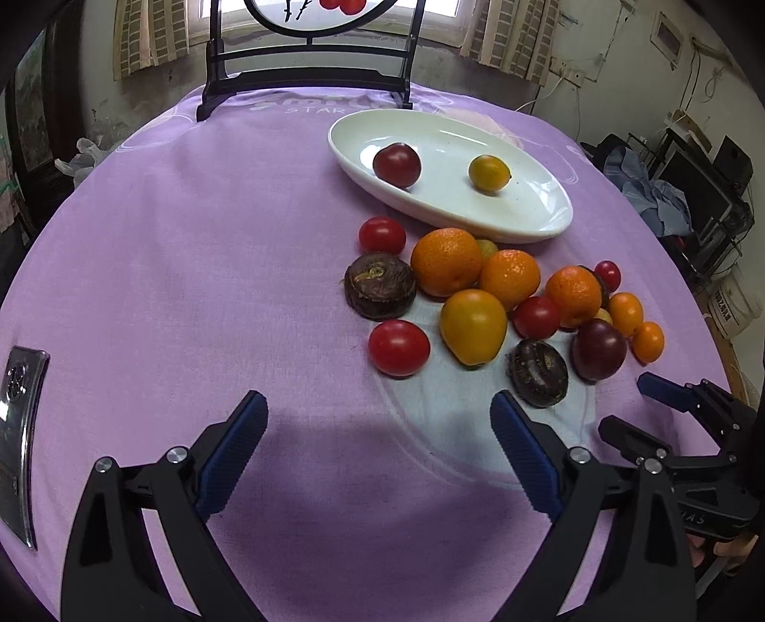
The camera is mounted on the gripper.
<question>What depth direction, closer to the camera or farther from it, takes the wide white ceramic plate at column 532, row 208 to the small glossy red tomato at column 399, row 346?</question>
<answer>closer</answer>
<question>camera frame: the location of the lilac printed cloth at column 179, row 286 relative to the wide white ceramic plate at column 532, row 208, as left/right, up/down, forward/back distances? Measure in centimeters.</question>
<answer>29.6 cm left, 9.4 cm down, 10.4 cm back</answer>
<question>I need to know whether the small glossy red tomato at column 399, row 346 is narrow enough for fingers that open to 1 cm. Is it? Write 1 for yes and 0 for no.</question>
<answer>0</answer>
<question>Considering only the image's vertical axis, to reach the wide white ceramic plate at column 532, row 208, which way does the small glossy red tomato at column 399, row 346 need to move?</question>
<answer>up</answer>
